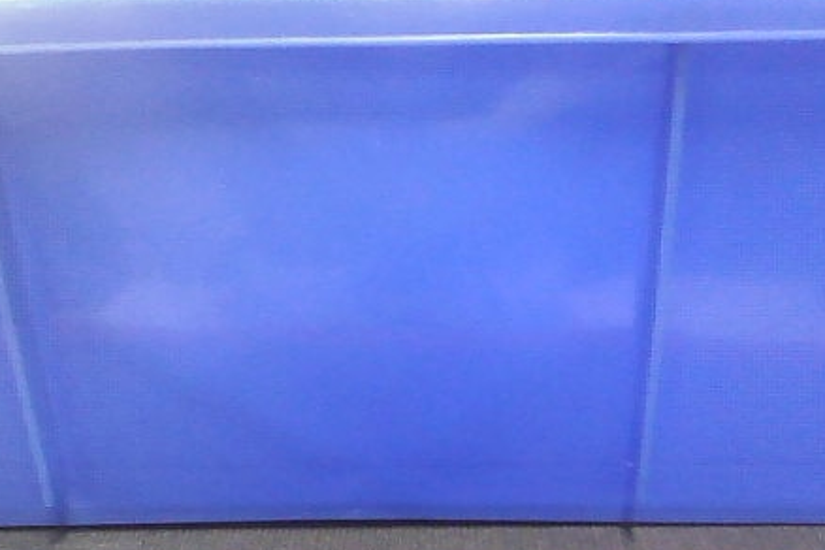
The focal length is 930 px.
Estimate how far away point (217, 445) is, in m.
0.302
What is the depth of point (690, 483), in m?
0.306
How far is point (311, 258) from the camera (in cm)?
27.2
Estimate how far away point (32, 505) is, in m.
0.318
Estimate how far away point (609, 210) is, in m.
0.268
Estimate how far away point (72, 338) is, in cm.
28.9
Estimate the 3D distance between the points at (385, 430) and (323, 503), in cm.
3.7
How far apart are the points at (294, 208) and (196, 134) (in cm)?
3.4
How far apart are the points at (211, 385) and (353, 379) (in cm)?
4.5
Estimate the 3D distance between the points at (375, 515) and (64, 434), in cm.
10.6
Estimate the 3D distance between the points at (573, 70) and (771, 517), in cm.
16.4
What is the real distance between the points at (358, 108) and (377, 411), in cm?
9.5
